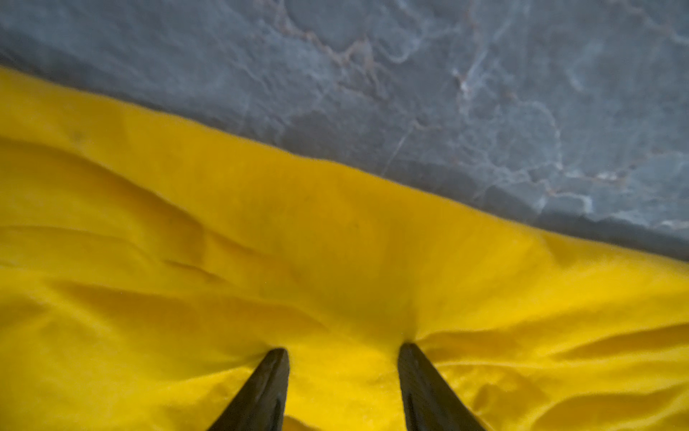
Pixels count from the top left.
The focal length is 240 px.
Q: Camera distance of the spot at 606,389, in mm? A rough figure will do.
A: 101
Q: what is distance between the spot at 282,226 and the spot at 226,131
(Unit: mm) A rough figure will do.
A: 26
Q: What's the distance from my viewpoint to the spot at 551,418, in mm? A rough figure will do.
A: 110
Q: In three-dimensional space, how far apart are the spot at 551,418 and the spot at 450,408, in mm? A rough figure will do.
A: 93
Q: The spot at 440,340: less than 200 mm from camera?
A: Yes
Q: How far into the scene is the spot at 226,131, counting from the camera, in mm? A rough figure will do.
A: 58
Q: Now find how far the spot at 569,158 is from the spot at 440,340. (Unit: mm) A rough figure will do.
A: 65
Q: So how far away from us is the spot at 282,226 in this picture, in mm? A rough figure will do.
A: 66
